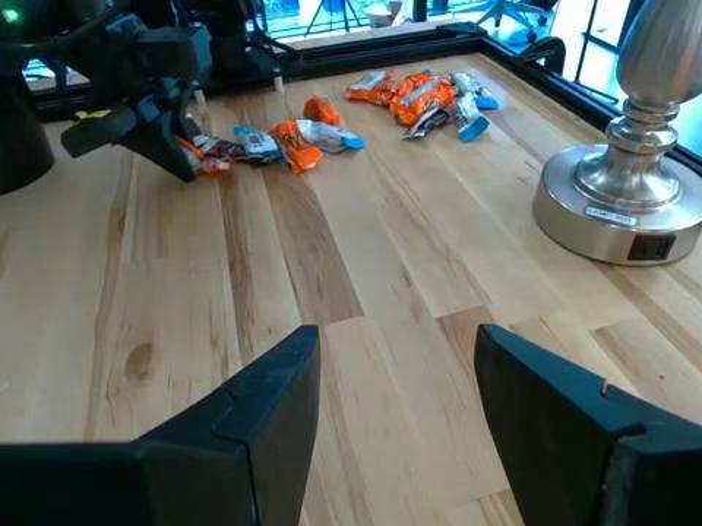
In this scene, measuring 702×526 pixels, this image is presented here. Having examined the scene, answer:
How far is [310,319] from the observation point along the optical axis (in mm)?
333

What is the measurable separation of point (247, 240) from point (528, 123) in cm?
34.6

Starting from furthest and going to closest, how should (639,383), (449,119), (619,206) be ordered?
(449,119) → (619,206) → (639,383)

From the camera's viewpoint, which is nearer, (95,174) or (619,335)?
(619,335)

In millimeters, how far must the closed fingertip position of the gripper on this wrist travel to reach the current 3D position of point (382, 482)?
166

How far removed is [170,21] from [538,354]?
612 mm

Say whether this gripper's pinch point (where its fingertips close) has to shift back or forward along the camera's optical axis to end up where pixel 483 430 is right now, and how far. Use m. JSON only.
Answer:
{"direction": "forward", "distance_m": 0.154}

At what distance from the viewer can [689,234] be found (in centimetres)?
33.7

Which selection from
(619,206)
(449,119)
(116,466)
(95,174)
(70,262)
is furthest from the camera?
(449,119)

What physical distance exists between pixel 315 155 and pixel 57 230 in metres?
0.25

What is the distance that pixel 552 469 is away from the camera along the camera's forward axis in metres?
0.07

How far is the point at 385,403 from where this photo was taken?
0.28m

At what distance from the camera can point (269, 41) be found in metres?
0.67

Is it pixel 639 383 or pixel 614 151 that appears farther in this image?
pixel 614 151

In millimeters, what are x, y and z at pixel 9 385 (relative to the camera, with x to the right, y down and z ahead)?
(-220, 79, 306)

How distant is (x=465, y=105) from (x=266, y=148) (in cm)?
23.3

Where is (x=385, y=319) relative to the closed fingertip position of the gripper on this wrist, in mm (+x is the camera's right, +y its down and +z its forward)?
(11, 20, 219)

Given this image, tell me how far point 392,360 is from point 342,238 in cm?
13.1

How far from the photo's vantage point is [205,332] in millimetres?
330

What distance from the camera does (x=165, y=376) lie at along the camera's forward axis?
304mm

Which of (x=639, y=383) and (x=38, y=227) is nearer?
(x=639, y=383)

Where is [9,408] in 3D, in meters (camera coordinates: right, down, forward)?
(-0.211, 0.090, 0.293)

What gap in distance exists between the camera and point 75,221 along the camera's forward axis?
44.2 cm

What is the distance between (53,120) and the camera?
0.61 metres

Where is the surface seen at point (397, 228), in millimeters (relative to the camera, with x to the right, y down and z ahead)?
(40, -29, 404)

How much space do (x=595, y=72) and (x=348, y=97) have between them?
108.05 inches

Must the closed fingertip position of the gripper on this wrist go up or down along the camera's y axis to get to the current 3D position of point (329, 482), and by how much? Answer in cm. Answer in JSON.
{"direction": "down", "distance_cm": 9.6}
